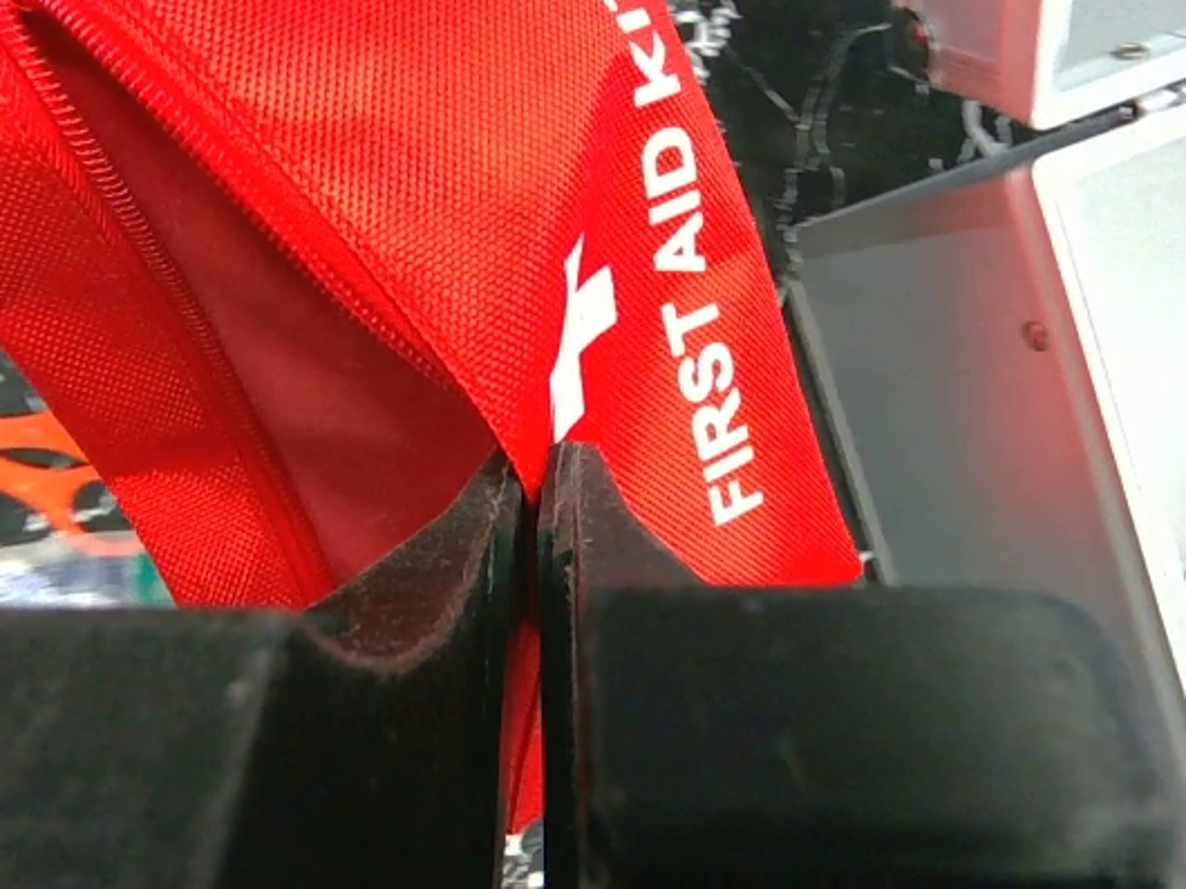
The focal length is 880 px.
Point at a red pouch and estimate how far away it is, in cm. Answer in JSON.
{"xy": [334, 193], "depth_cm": 11.3}
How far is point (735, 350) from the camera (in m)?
0.163
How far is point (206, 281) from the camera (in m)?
0.128
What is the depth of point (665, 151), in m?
0.150
